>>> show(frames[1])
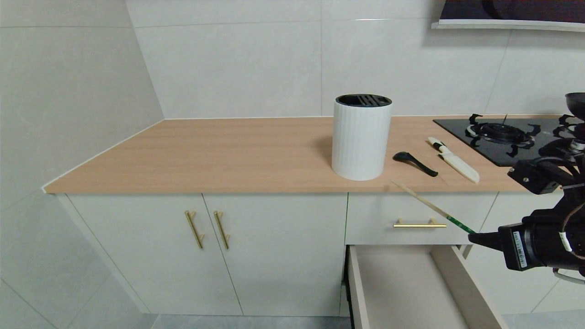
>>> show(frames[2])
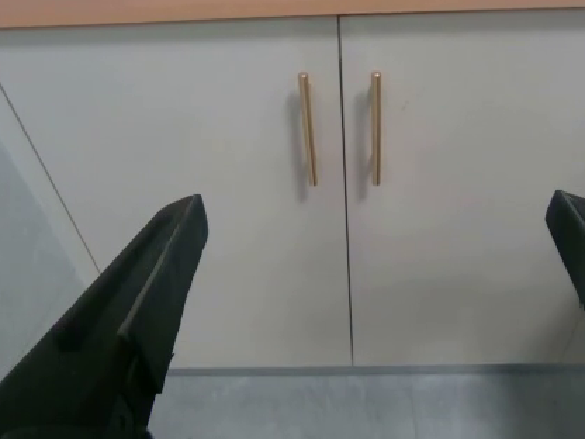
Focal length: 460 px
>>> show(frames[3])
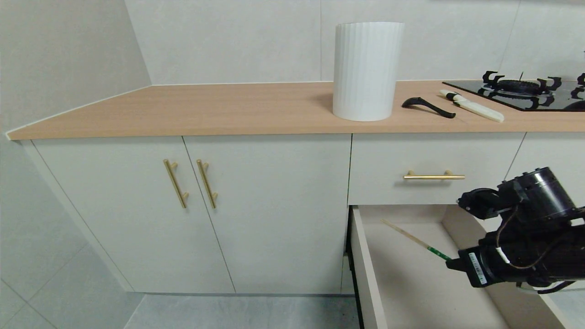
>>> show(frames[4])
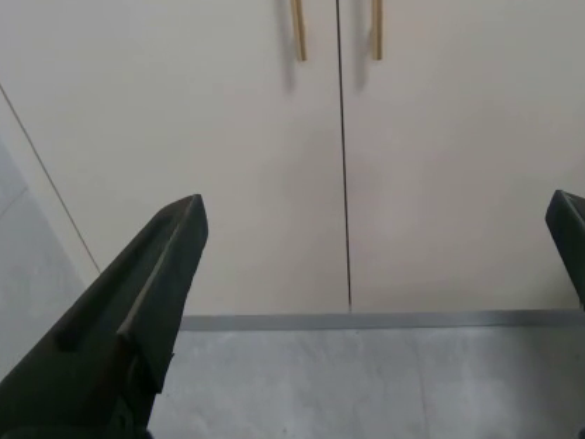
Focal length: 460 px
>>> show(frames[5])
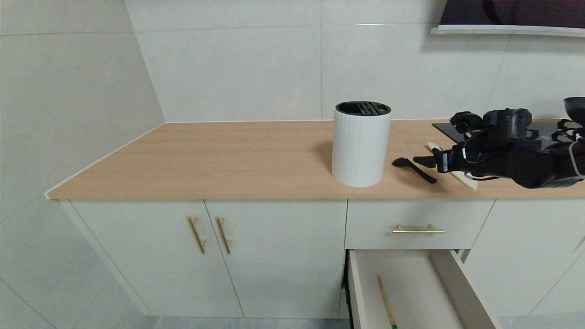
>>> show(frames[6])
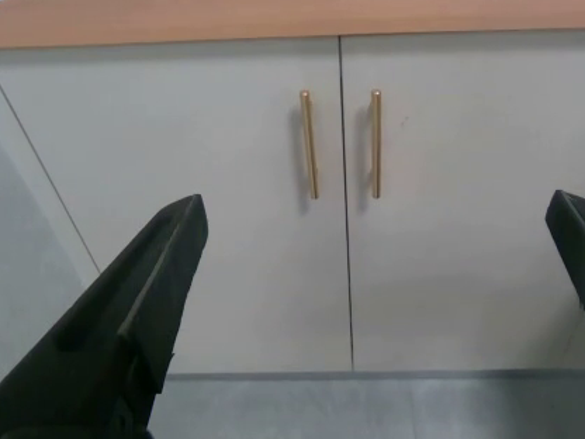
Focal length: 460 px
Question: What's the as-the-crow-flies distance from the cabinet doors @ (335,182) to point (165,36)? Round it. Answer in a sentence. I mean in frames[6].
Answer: The distance from the cabinet doors @ (335,182) to point (165,36) is 26 cm.

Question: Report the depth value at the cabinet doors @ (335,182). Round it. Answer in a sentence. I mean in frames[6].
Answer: From the lens, the cabinet doors @ (335,182) is about 60 cm away.

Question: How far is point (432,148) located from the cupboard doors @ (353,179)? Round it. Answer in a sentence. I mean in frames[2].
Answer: In the real scene, point (432,148) and the cupboard doors @ (353,179) are separated by 11 cm, point to point.

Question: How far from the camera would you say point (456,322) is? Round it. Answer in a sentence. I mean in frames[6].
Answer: From the lens, point (456,322) is about 76 cm away.

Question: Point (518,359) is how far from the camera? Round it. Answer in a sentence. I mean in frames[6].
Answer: Looking through the camera, point (518,359) is about 81 cm away.

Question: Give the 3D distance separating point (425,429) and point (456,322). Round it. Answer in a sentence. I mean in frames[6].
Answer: The estimated distance from point (456,322) to point (425,429) is 27 cm.

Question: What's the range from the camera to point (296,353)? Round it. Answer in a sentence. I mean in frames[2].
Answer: Along the camera's viewing axis, point (296,353) is 85 cm out.

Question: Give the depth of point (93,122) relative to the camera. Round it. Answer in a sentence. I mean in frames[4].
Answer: The depth of point (93,122) is 58 cm.

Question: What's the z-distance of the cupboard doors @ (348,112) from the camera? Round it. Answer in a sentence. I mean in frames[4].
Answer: Along the camera's viewing axis, the cupboard doors @ (348,112) is 54 cm out.

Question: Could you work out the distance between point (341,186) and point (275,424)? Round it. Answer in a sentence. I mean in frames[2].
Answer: Point (341,186) and point (275,424) are 55 cm apart.

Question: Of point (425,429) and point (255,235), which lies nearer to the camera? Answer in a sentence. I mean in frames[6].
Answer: When point (425,429) and point (255,235) are compared by distance to the camera, the closer is point (255,235).

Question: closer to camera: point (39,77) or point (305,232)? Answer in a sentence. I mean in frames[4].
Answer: Of point (39,77) and point (305,232), the lower depth value goes to point (39,77).

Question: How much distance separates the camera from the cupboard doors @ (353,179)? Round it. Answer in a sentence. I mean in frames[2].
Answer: The cupboard doors @ (353,179) has a depth from the camera of 59 cm.

